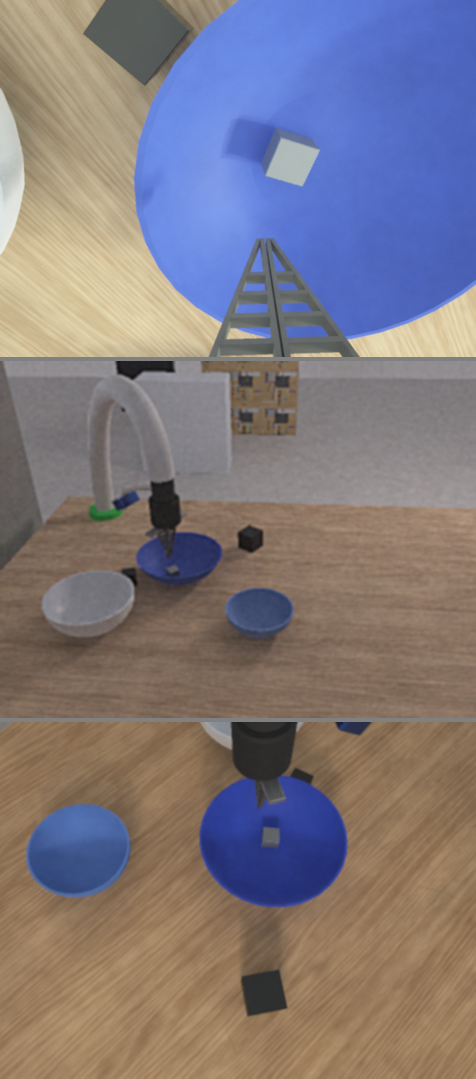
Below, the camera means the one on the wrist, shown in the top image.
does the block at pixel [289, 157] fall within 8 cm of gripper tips yes
